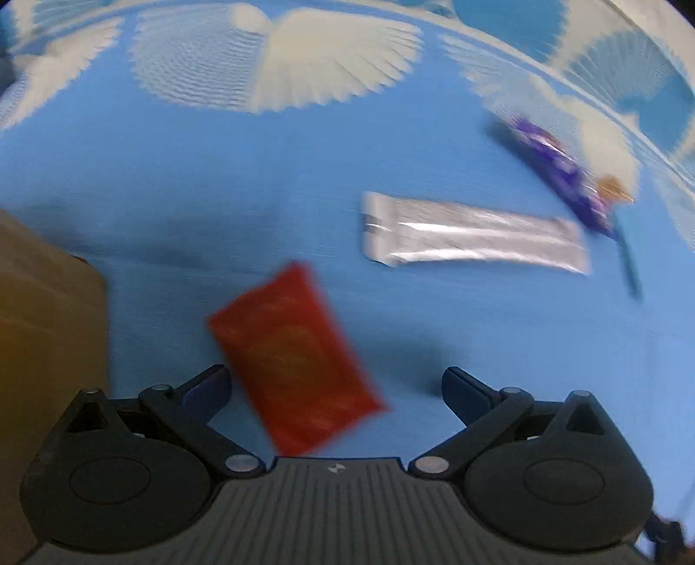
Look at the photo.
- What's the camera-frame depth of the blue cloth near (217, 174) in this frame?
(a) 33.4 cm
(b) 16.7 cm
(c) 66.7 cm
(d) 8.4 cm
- b
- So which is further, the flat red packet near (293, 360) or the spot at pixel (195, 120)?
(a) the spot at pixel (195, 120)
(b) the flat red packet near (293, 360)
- a
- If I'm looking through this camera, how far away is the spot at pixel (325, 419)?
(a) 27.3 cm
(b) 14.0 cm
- b
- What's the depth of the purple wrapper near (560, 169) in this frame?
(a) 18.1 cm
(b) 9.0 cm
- a
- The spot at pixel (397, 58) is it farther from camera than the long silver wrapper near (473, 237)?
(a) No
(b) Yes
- b
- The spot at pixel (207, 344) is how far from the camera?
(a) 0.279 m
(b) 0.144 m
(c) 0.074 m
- b
